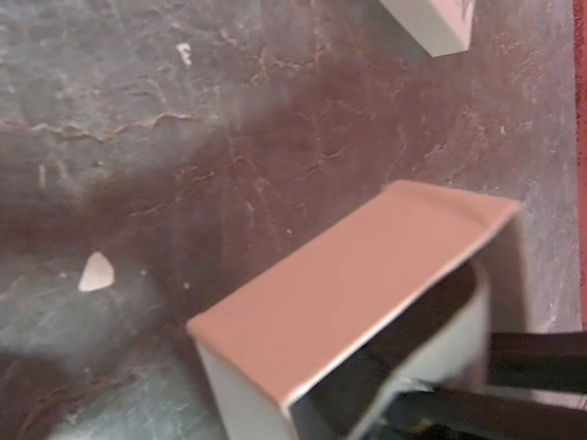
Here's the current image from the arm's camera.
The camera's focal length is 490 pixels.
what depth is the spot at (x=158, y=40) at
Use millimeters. 122 millimeters
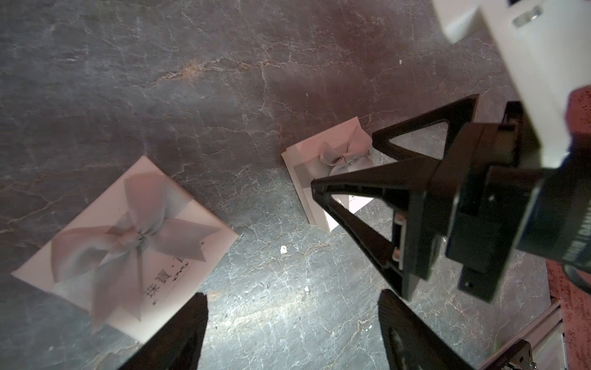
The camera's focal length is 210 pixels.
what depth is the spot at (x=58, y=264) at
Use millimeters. 98 millimeters
